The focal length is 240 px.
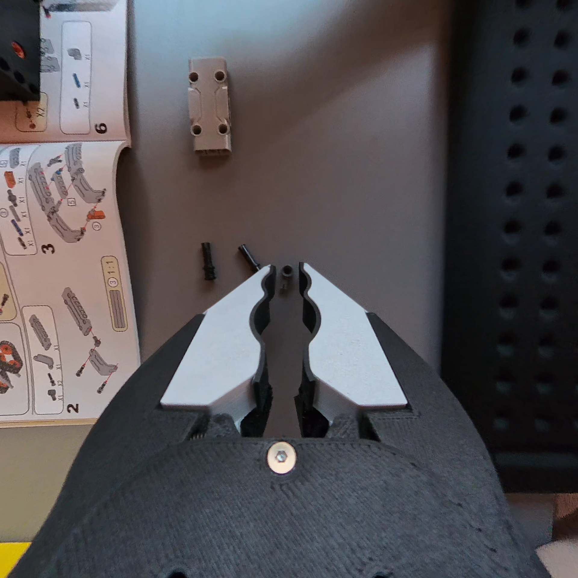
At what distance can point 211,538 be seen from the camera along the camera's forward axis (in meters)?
0.040

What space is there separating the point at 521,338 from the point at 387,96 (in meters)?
0.170

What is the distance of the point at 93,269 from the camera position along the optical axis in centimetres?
14.7

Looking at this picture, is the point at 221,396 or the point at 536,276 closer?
the point at 221,396

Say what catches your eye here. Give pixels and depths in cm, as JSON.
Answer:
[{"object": "open instruction booklet", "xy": [62, 265], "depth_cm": 14.6}, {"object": "small grey connector", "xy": [286, 272], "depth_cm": 15.9}]

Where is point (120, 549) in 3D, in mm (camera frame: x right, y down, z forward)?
(-27, 42, 39)

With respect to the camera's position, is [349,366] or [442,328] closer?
[349,366]

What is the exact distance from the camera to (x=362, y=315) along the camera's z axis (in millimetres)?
94

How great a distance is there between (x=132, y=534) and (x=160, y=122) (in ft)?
0.642

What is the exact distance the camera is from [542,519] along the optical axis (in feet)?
0.529

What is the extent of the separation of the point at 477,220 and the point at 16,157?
27.3 cm

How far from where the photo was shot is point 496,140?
5.51 inches

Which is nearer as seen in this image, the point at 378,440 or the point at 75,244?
the point at 378,440

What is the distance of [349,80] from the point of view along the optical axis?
15.7 centimetres

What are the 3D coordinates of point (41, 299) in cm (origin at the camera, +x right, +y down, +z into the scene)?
(-15.2, 0.6, 15.0)

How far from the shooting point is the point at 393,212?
0.159m

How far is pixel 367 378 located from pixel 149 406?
0.197 feet

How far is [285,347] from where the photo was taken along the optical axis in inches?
6.27
